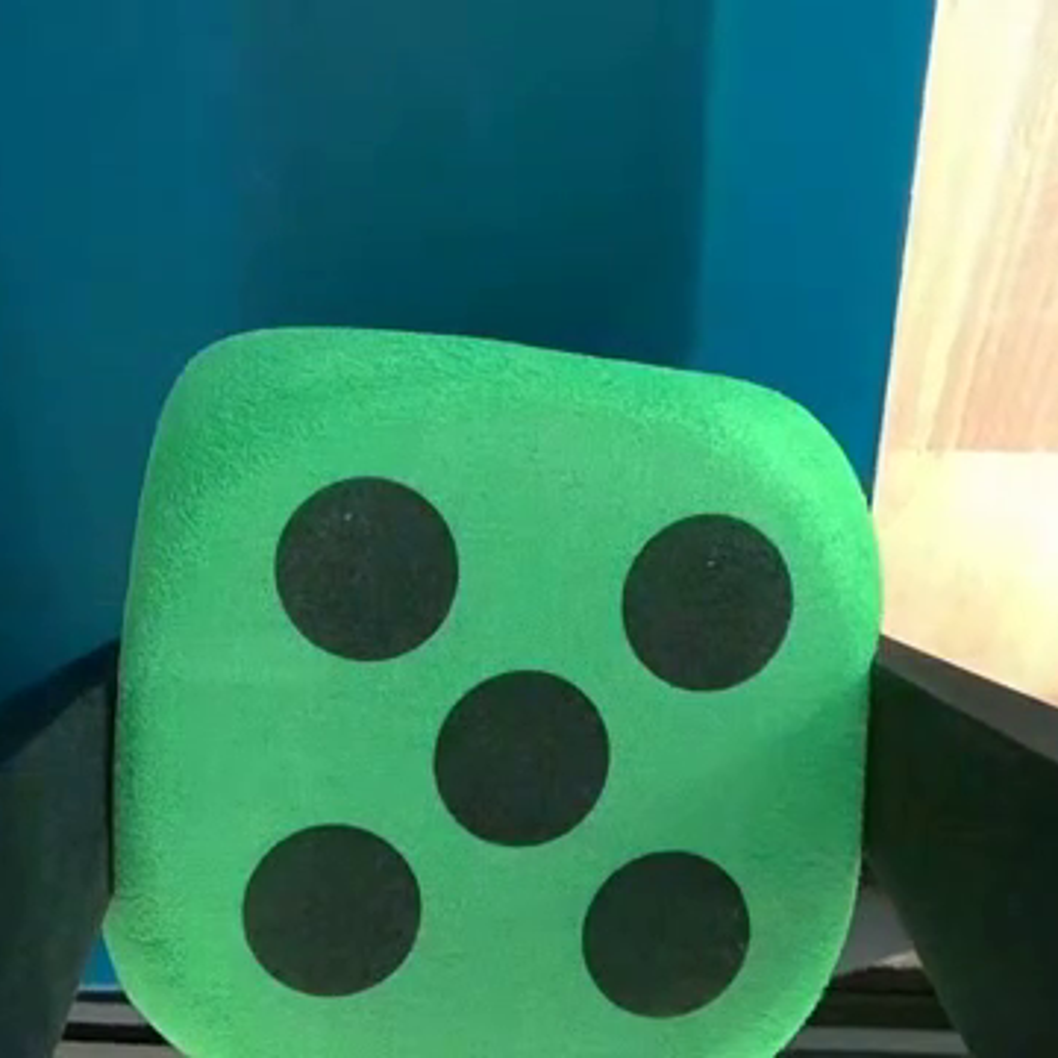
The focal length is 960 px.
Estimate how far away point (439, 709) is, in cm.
9.1
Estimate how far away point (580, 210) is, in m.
0.187
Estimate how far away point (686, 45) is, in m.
0.177
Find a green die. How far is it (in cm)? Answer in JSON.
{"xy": [501, 601], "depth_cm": 9.1}
